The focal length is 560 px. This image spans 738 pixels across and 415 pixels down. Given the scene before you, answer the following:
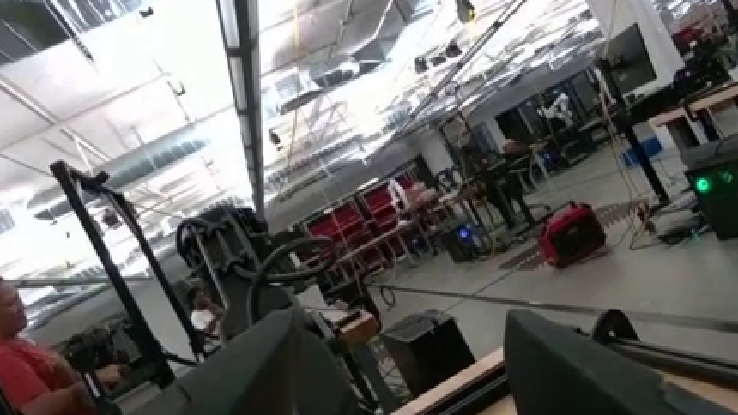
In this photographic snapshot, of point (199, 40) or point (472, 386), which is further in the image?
point (199, 40)

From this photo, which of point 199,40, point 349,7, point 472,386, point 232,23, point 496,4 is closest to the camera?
point 472,386

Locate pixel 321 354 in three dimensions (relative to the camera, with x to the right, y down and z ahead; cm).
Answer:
(-2.6, 8.1, 30.1)

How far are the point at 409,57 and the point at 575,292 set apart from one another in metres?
2.910

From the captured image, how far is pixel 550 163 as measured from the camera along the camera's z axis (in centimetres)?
582.8

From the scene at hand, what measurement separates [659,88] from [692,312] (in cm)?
136.7

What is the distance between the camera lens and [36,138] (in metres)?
4.303

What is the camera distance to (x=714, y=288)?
284.1cm

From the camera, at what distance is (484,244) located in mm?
5530

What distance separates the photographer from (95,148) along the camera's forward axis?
189.59 inches

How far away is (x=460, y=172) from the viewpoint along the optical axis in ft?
18.577

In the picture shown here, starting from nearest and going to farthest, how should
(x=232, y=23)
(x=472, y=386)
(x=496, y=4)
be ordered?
1. (x=472, y=386)
2. (x=232, y=23)
3. (x=496, y=4)

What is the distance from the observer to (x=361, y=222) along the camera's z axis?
18.439 feet

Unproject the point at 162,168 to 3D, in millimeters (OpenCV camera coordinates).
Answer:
(-1937, -359, 5180)

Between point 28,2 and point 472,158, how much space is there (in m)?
4.058

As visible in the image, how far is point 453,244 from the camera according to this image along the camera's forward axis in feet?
18.465

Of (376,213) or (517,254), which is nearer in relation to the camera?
(517,254)

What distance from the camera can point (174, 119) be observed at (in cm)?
503.6

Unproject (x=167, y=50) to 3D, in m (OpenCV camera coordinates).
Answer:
(-1.428, -1.108, 3.950)

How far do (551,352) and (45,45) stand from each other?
325.7cm

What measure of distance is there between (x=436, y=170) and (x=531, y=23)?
5.603 ft

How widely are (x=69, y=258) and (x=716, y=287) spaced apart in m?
4.901

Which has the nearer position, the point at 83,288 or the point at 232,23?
the point at 232,23
